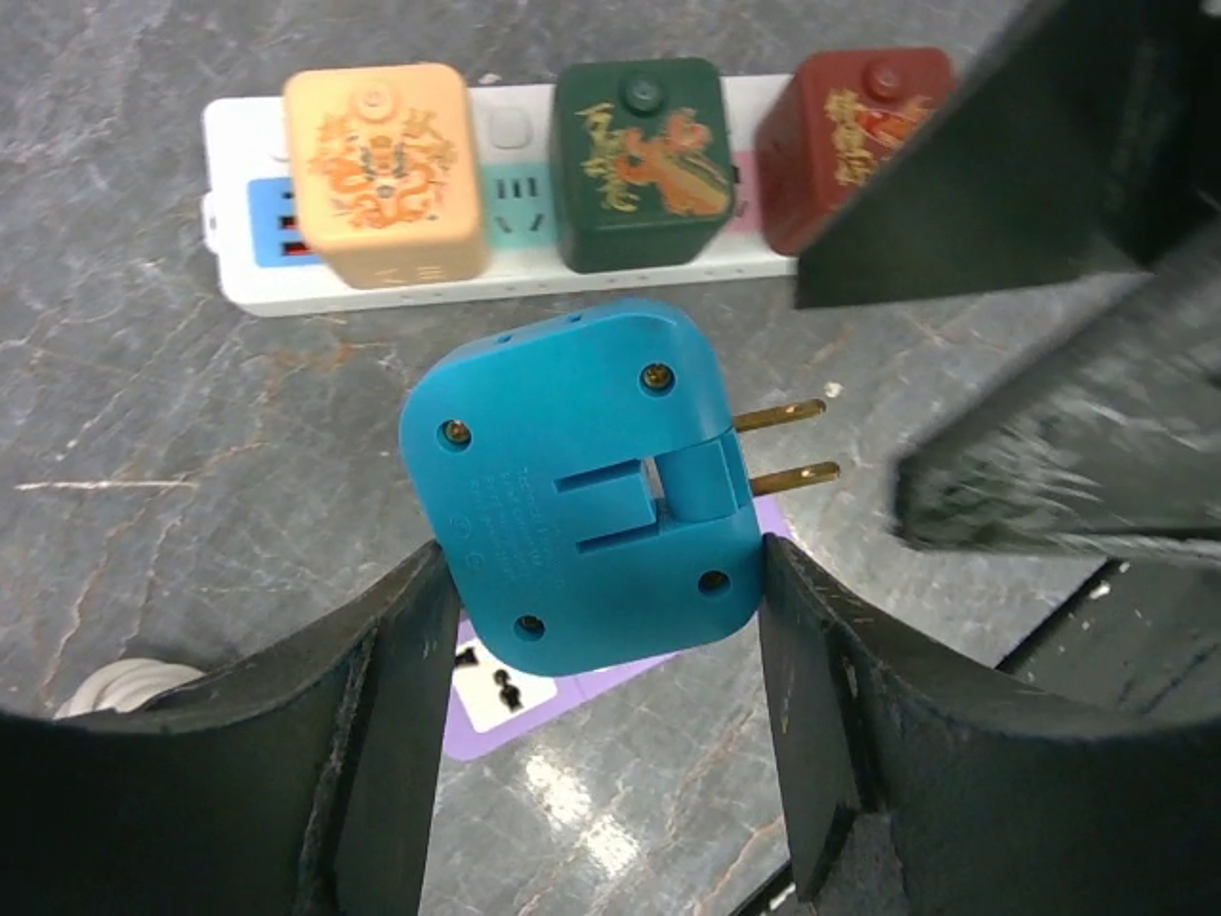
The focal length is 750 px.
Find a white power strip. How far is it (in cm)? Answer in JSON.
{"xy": [239, 249], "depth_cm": 27.8}
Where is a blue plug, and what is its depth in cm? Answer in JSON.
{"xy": [573, 487], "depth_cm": 13.0}
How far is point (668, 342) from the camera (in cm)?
12.1
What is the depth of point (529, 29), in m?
0.325
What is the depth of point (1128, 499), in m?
0.084
